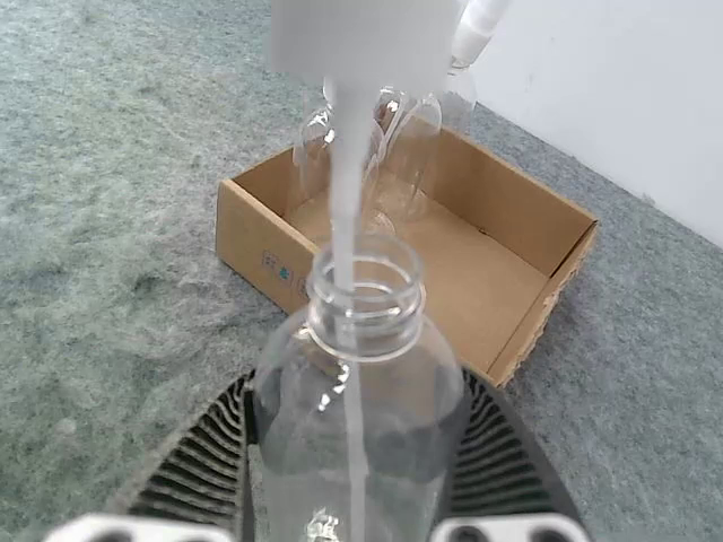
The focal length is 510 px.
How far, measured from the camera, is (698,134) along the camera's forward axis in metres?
0.44

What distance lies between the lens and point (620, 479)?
30.0 centimetres

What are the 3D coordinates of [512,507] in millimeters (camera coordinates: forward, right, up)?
(83, 25, -38)

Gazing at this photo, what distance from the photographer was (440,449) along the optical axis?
10.4 centimetres

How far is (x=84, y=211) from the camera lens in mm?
312

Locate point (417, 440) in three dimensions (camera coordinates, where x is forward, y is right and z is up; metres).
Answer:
(0.102, 0.012, -0.034)

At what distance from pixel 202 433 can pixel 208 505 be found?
0.02m

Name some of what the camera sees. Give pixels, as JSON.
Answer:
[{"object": "uncapped clear plastic bottle", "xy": [359, 374]}]

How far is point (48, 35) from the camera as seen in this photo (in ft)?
1.40

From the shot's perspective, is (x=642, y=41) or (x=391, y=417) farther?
(x=642, y=41)

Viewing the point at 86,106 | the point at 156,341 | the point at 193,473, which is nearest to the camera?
the point at 193,473

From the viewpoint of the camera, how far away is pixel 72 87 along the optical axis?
39.1cm

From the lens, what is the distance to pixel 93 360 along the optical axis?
9.86 inches

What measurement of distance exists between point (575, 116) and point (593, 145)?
3.3 centimetres

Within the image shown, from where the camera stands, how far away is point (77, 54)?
41.8 centimetres

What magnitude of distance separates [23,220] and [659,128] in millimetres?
500

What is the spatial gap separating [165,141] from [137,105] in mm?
49

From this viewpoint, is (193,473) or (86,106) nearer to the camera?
(193,473)
